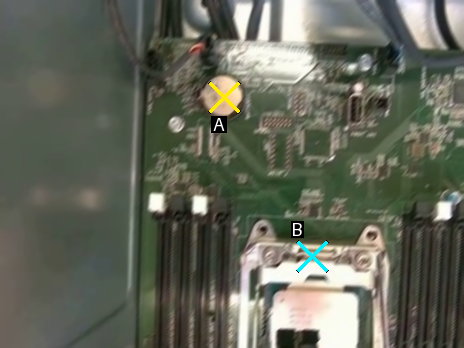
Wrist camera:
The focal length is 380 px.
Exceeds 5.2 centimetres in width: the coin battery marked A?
No
